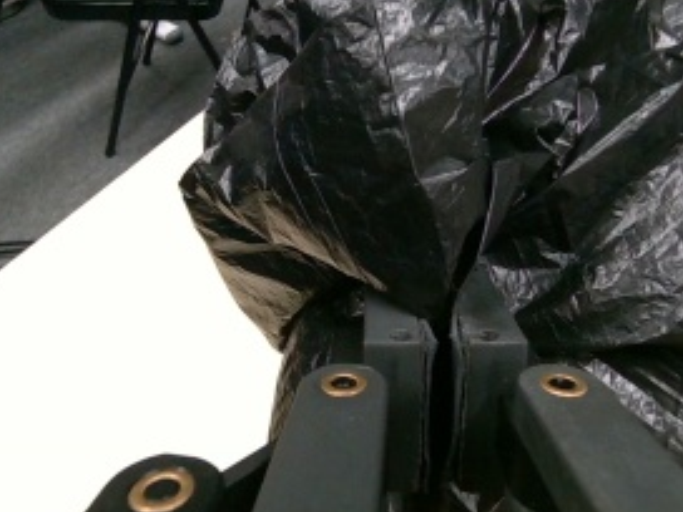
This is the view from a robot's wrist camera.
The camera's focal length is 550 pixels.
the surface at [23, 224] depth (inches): 56
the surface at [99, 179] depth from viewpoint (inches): 59
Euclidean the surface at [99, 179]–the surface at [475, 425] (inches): 63
